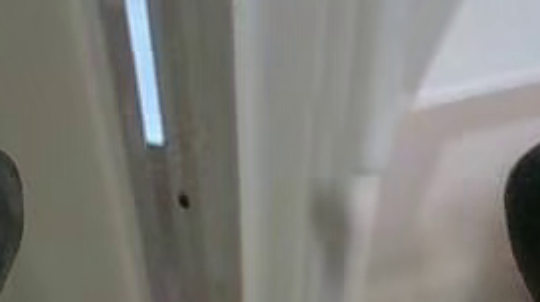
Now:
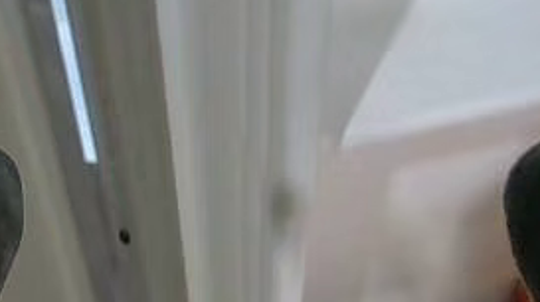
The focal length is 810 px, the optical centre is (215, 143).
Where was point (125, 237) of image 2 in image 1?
[185, 202]
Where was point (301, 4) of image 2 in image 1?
out of view
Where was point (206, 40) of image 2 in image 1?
[286, 2]
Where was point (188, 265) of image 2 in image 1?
[247, 230]
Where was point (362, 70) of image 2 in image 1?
[431, 34]
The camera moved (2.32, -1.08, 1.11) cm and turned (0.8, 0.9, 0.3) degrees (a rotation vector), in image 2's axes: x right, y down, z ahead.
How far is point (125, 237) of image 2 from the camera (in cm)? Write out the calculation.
In image 1: (185, 202)
Lens distortion: small
Without the rotation = (185, 202) rotated by (-0.8, -0.9, -0.3) degrees = (173, 214)
Shift in x = 173 - 125 = 48 px
Pixels from centre = 173 - 215 = -42 px
Depth = (focal length * move right - pixels from centre * move ahead) / shift = (810 * 2.32 - (-42) * 1.11) / 48 = (1879.2 - (-46.62)) / 48 = 1925.82 / 48 = 40.1 cm
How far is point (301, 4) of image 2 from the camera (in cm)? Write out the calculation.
In image 1: out of view, so can't triangulate
Estimated depth: about 22.1 cm
